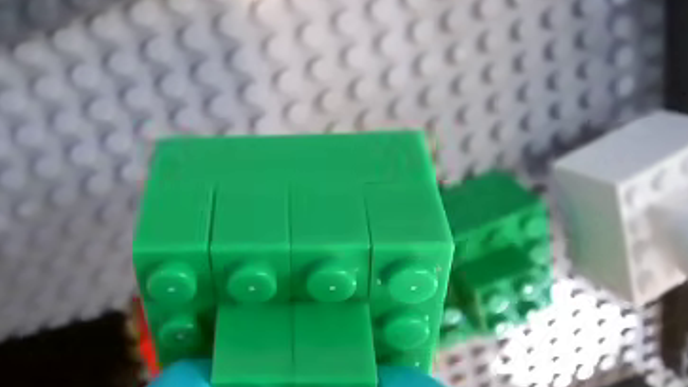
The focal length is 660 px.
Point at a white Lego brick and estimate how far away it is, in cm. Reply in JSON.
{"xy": [609, 183], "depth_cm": 14.0}
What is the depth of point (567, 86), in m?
0.148
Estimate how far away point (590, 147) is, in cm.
15.4
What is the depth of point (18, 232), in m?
0.139
